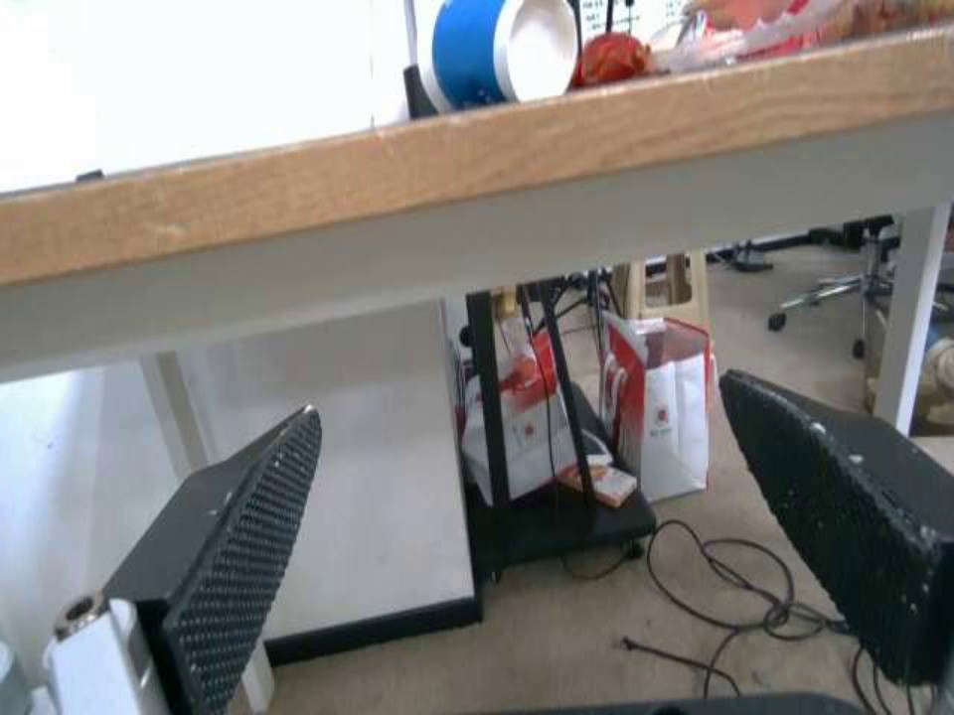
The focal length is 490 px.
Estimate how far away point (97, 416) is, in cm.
85.2
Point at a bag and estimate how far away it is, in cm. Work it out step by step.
Location: (657, 360)
Edges: (601, 406), (707, 411)
Size in the image = √((707 - 601)² + (411 - 406)²) = 106 px
Real size ≈ 27.5 cm
Distance from the camera = focal length × real size / size in the image = 490 × 27.5 / 106 = 127.1 cm
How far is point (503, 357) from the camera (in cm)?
123.4
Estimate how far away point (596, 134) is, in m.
0.164
